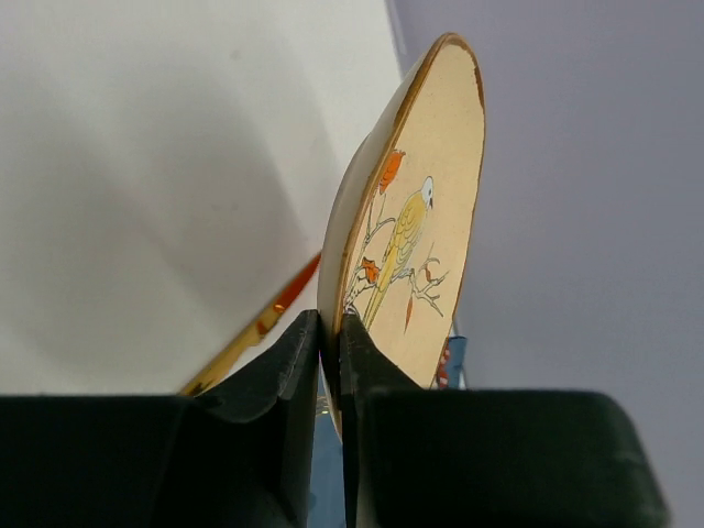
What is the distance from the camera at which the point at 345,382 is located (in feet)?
0.31

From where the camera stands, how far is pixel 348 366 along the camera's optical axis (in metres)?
0.10

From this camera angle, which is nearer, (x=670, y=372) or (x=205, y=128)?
(x=205, y=128)

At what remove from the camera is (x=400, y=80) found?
1.691 feet

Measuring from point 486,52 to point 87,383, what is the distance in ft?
1.67

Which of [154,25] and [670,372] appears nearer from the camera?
[154,25]

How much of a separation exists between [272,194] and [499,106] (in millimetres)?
332

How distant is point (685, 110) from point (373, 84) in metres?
0.32

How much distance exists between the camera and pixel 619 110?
460 mm

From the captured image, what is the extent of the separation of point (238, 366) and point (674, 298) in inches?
21.99

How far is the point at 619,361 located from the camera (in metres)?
0.66

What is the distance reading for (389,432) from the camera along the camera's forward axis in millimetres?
38

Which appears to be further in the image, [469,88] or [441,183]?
[441,183]

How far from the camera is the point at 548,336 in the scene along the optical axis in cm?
70.6

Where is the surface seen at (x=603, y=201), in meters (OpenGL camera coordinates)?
(0.317, 0.086, -0.528)

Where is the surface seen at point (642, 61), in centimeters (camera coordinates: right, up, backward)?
(29.5, 21.0, -42.4)

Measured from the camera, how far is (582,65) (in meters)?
0.45

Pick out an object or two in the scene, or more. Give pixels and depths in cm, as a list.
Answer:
- plate [424, 220]: 24.6 cm
